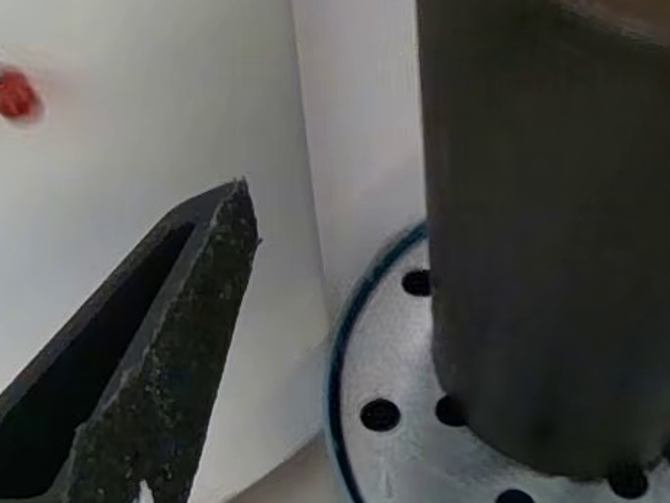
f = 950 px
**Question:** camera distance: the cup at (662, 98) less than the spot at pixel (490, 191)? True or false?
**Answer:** True

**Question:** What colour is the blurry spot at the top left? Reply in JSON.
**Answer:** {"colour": "red"}

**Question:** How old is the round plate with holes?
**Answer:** I can't tell the plate's age from the photo.

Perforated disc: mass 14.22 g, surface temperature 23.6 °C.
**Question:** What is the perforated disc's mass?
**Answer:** The perforated disc's mass is 14.22 g.

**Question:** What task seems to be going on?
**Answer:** Possibly handling the dark cylinder

